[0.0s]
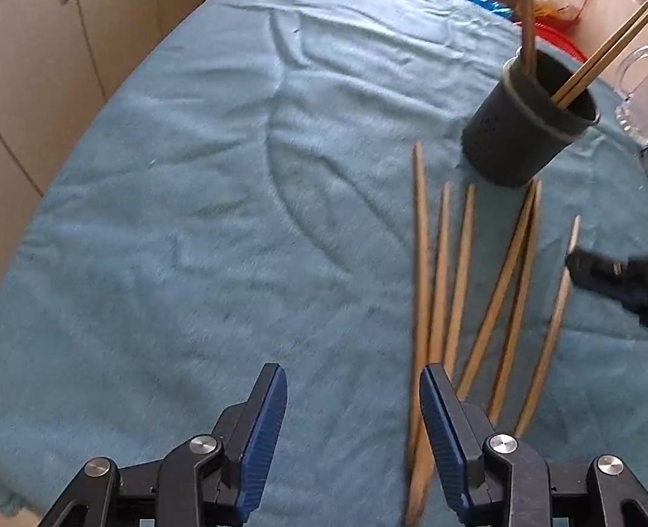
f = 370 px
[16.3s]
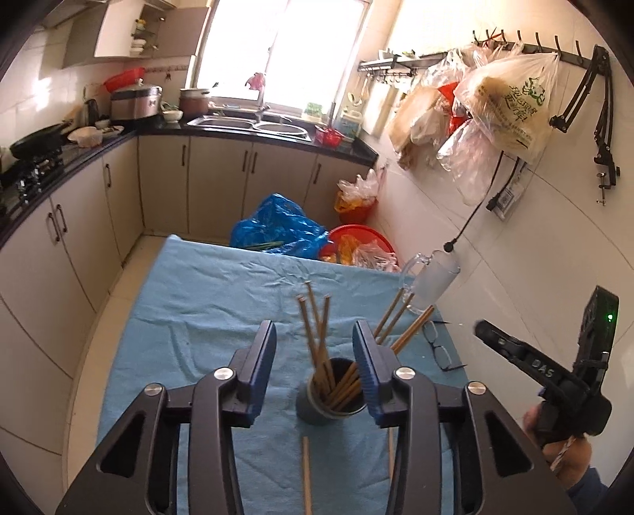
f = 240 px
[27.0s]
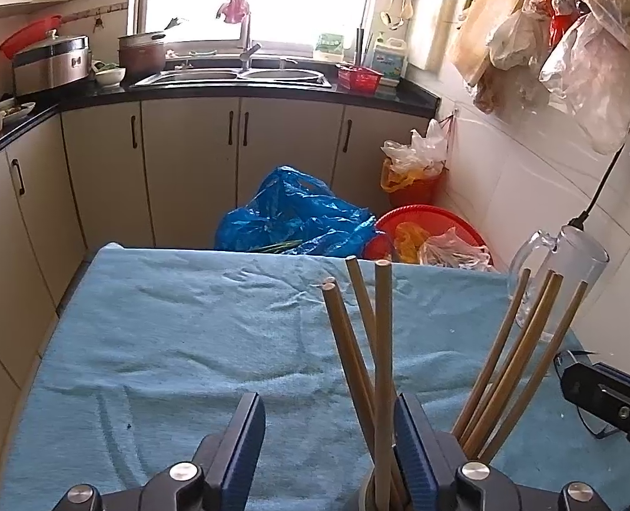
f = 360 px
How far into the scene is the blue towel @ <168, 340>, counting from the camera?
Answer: 0.344 m
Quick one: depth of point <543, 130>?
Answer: 0.677 m
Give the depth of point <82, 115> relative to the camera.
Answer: 1.086 m
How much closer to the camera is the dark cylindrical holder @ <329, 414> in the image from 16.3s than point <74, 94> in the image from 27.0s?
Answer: 0.841 m
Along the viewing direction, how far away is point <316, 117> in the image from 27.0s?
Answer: 1.232 m
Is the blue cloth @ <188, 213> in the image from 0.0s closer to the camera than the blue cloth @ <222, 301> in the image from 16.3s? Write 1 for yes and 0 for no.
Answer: 1
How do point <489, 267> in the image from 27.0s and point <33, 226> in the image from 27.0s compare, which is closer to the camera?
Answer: Point <489, 267> in the image from 27.0s
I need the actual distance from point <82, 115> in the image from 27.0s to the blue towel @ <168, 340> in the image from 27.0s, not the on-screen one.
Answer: 1.212 m
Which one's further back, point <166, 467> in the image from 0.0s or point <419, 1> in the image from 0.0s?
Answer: Point <419, 1> in the image from 0.0s
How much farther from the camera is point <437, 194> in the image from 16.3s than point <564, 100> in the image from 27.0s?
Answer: 0.326 m
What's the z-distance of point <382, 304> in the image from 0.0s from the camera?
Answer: 0.223 m
